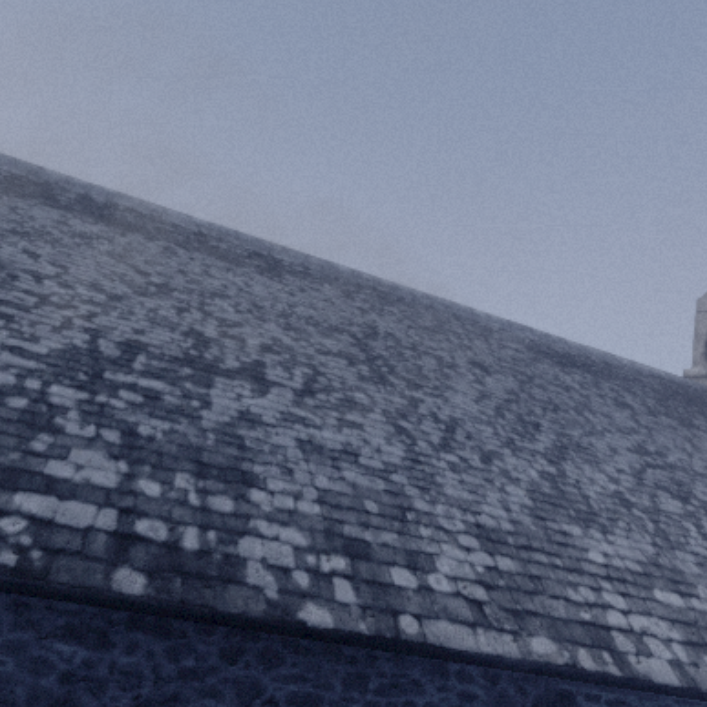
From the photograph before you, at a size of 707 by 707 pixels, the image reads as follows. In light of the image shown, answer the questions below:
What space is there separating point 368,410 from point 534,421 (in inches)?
159

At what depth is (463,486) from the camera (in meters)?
9.56

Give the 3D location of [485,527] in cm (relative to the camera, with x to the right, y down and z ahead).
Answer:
(181, 247, 907)

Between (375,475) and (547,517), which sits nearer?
(375,475)

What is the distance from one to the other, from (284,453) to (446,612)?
8.96 feet

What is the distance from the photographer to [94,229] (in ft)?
35.6

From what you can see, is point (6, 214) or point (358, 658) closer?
point (358, 658)

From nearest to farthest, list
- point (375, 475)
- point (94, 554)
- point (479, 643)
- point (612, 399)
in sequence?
point (94, 554), point (479, 643), point (375, 475), point (612, 399)

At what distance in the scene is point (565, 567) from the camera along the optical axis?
30.3 ft

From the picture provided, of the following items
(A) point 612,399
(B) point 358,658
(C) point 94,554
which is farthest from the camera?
(A) point 612,399

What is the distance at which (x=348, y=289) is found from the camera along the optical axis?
1379cm

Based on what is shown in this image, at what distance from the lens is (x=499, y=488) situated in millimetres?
9983

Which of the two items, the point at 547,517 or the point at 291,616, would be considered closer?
the point at 291,616

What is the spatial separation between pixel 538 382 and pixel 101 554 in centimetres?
1067

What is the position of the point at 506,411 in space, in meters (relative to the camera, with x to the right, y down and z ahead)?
(2.89, 1.10, 12.16)

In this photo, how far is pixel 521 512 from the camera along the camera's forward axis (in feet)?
32.0

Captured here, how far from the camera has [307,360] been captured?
410 inches

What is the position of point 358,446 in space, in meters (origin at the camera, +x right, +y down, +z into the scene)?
(0.02, 1.38, 9.09)

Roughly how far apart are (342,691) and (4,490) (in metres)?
4.21

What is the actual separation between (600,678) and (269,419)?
5133 millimetres

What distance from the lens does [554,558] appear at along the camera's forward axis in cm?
928

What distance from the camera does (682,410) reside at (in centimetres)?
1657

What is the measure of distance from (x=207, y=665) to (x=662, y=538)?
8329 millimetres
